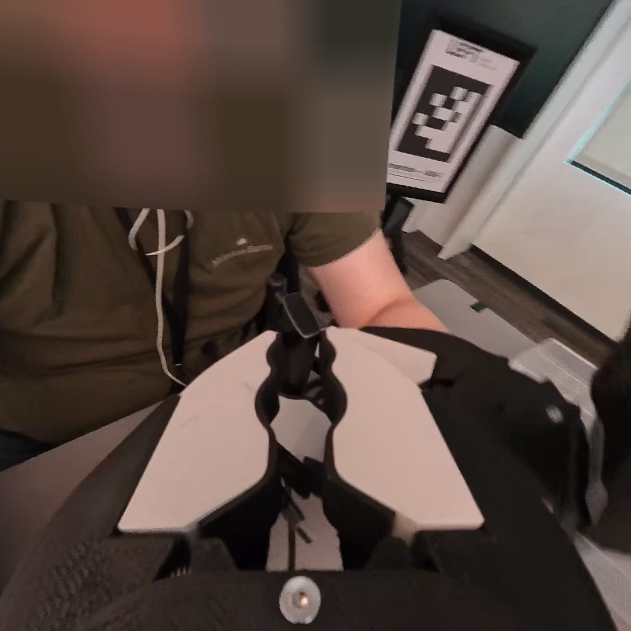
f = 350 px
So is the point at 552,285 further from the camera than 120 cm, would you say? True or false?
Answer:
True.
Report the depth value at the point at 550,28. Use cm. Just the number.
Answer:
111
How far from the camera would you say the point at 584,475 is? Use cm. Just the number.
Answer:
13
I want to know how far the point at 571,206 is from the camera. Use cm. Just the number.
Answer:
239
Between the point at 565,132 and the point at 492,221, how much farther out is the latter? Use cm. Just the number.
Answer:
37
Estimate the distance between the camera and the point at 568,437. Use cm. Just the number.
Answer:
14
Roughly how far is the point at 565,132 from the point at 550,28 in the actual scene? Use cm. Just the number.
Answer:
153
